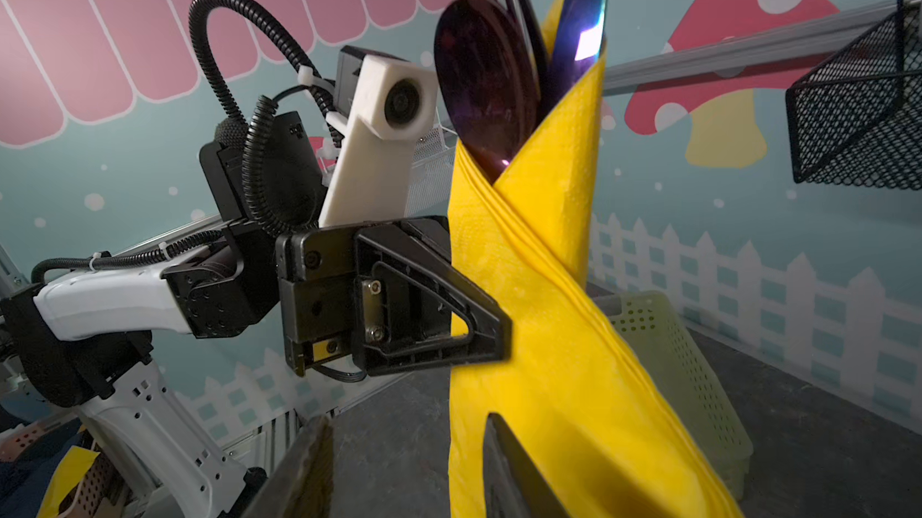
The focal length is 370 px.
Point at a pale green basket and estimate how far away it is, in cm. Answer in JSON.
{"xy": [643, 316], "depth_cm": 64.2}
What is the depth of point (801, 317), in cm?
51.6
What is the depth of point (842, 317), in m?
0.472
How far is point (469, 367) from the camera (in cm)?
14.3
